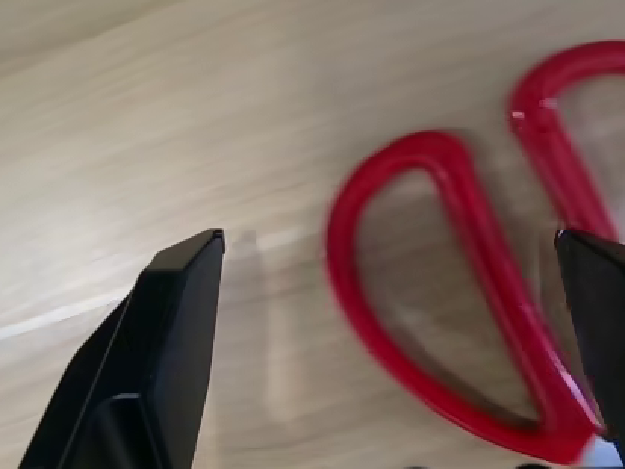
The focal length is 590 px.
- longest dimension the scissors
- It comes to about 3.1 inches.
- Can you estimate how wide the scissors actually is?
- I'd estimate 1.6 inches.
